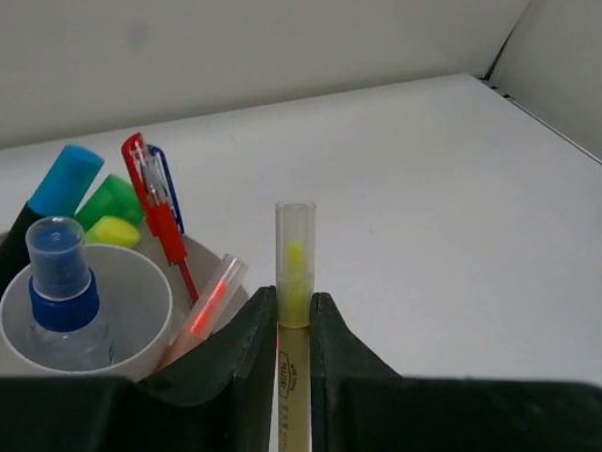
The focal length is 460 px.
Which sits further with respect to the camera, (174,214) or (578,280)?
(578,280)

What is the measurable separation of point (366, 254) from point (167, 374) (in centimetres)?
34.3

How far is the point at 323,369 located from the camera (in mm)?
81

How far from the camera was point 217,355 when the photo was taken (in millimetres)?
89

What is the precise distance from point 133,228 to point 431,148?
451 mm

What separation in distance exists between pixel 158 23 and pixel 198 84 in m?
0.081

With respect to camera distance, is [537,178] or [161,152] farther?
[537,178]

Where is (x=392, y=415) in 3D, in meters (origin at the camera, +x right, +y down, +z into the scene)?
(0.007, 0.013, 0.031)

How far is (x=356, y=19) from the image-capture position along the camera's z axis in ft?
1.833

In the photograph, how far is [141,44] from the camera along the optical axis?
0.408m

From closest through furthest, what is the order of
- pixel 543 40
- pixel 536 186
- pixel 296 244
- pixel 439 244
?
pixel 296 244 → pixel 439 244 → pixel 536 186 → pixel 543 40

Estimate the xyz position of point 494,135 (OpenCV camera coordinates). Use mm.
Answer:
(280, -131, 659)

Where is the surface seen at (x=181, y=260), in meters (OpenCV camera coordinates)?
(-0.061, 0.018, 0.232)

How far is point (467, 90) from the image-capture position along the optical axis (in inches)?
29.74

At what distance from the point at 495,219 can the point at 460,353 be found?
207 mm

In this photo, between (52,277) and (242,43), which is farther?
(242,43)

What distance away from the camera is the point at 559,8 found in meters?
0.768

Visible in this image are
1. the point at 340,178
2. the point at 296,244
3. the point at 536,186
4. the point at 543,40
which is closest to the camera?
the point at 296,244

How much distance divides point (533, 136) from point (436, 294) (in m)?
0.429

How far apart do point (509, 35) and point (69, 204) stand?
861 millimetres

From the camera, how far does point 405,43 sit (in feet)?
2.155

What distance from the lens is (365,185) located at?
487mm

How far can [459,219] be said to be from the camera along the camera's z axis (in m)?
0.490
